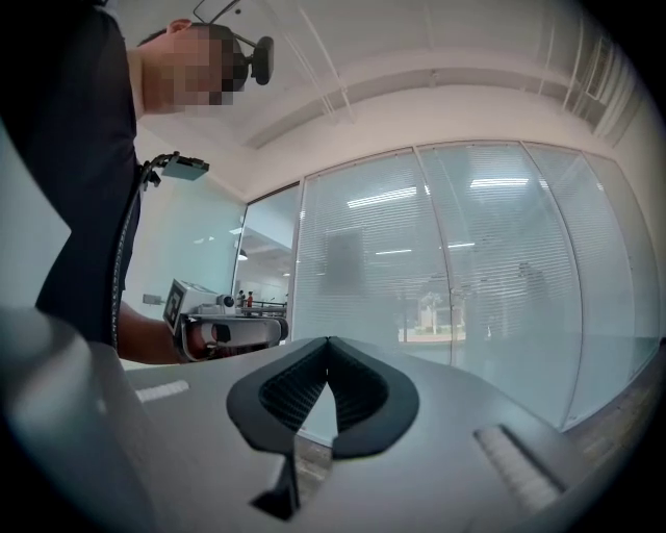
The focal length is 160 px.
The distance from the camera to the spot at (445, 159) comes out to 935 millimeters.
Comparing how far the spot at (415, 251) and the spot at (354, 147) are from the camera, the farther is the spot at (354, 147).
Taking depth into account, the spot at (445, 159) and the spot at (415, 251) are 825 millimeters apart.
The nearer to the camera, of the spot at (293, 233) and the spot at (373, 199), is the spot at (373, 199).
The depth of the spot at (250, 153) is 2060 millimeters.
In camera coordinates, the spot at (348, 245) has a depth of 1111 millimeters.
